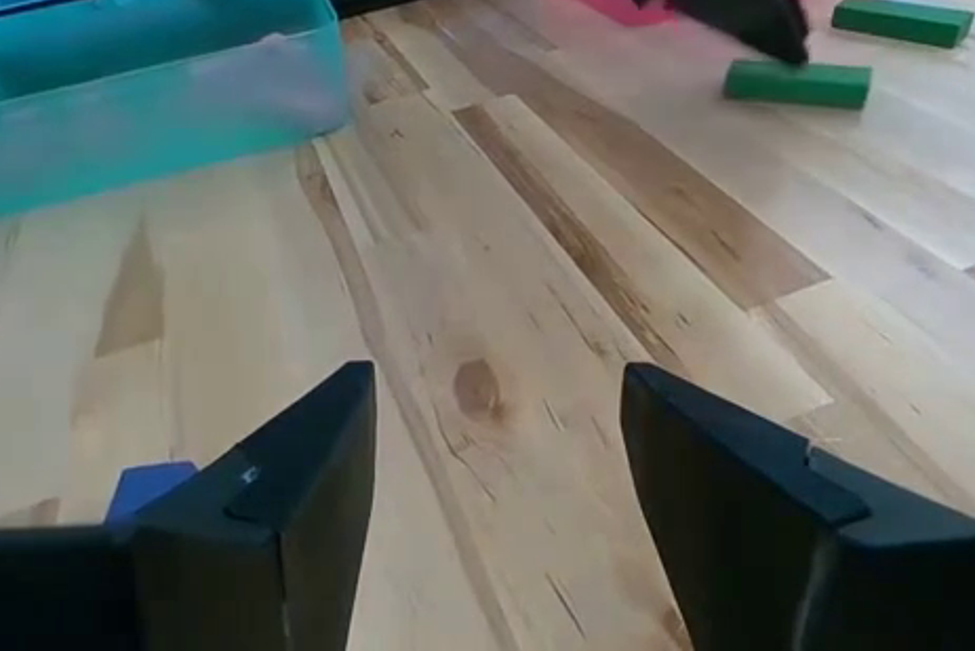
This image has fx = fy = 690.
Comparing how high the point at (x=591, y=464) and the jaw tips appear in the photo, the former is lower.
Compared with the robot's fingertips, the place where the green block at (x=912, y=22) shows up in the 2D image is higher.
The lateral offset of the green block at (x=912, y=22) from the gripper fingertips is 0.27 m to the right.
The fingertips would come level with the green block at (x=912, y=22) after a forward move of 0.35 m.
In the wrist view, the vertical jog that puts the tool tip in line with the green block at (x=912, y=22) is 0.05 m up.
